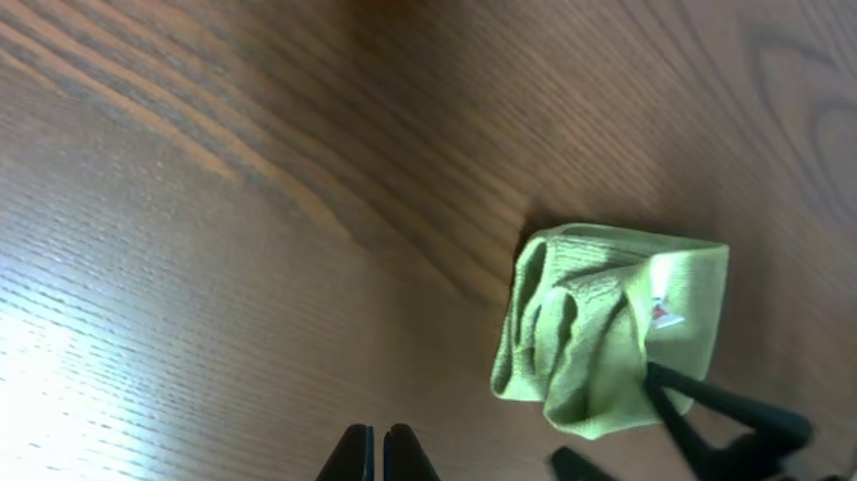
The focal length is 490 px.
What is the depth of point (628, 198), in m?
0.32
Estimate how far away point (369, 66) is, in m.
0.24
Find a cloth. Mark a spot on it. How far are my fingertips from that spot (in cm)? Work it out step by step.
Where the fingertips would meet: at (371, 448), depth: about 9.5 cm
Cloth: at (616, 296), depth: about 27.1 cm
Ahead = object depth - fingertip depth = 27.1 - 9.5 = 17.6 cm
Right of the fingertips: about 13.3 cm
Down from the fingertips: about -2.1 cm
Straight-line distance = sqrt(ahead^2 + right^2 + down^2) = sqrt(17.6^2 + 13.3^2 + (-2.1)^2) = 22.2 cm
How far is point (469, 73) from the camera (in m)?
0.26
